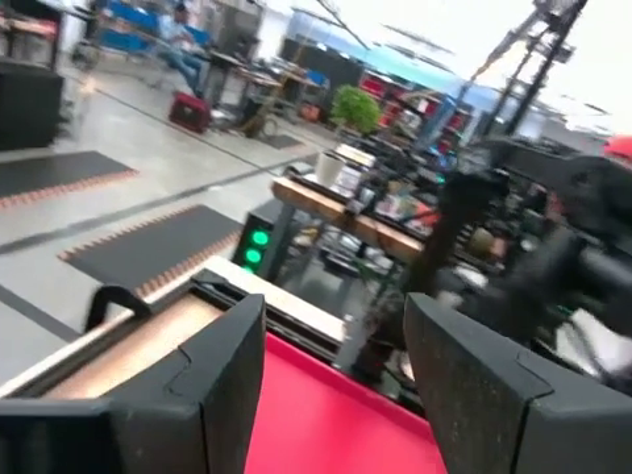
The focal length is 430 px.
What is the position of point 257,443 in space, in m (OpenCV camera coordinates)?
(-0.079, 0.278, 0.569)

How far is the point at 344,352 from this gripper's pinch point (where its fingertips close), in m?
0.731

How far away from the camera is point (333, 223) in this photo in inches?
72.95

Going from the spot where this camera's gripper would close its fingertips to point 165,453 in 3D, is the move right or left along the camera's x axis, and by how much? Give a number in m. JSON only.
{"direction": "left", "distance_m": 0.023}

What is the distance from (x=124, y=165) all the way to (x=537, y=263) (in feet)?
12.413

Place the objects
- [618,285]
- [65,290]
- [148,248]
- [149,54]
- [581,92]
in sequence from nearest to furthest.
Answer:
[618,285] → [65,290] → [148,248] → [581,92] → [149,54]

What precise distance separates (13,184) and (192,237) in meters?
1.165

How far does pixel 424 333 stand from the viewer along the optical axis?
0.093 m

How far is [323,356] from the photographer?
2.609 ft

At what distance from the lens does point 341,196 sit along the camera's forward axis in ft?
6.587

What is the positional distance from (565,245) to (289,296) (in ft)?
2.057

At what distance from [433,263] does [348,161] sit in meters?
1.590

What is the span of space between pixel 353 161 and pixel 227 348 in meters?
2.213

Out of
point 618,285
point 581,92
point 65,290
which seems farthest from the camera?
point 581,92

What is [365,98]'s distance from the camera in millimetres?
1911

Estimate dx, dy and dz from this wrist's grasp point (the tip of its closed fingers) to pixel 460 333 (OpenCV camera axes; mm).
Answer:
(21, -1, -27)

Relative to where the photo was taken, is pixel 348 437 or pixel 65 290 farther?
pixel 65 290

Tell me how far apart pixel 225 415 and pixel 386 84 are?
19.385 ft

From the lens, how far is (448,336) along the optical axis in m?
0.083

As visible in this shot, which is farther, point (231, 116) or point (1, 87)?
point (231, 116)

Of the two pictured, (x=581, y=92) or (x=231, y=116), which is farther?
(x=231, y=116)

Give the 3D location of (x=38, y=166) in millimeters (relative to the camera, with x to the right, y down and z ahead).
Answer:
(-2000, -508, 2991)

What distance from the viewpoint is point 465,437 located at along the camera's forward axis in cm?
7.7

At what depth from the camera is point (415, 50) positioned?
5.393m

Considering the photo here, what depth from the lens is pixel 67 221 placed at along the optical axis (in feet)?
8.252

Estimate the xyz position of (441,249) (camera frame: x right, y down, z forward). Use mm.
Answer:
(195, 20, 669)

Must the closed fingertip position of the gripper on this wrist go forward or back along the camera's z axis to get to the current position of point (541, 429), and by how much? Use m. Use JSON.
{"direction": "back", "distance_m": 0.053}
